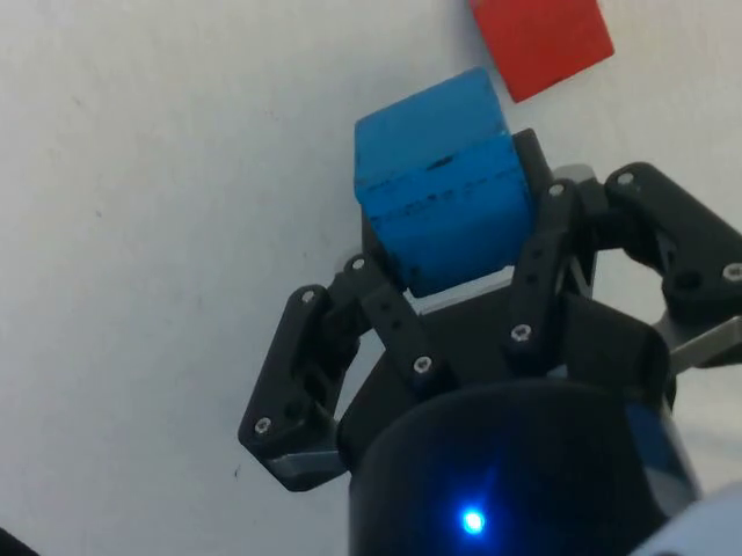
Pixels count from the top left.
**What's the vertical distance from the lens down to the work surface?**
14.4 inches.

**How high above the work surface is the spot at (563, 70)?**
1.8 inches.

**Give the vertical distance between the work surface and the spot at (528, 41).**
1.9 inches.

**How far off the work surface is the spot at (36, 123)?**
0.0 inches.

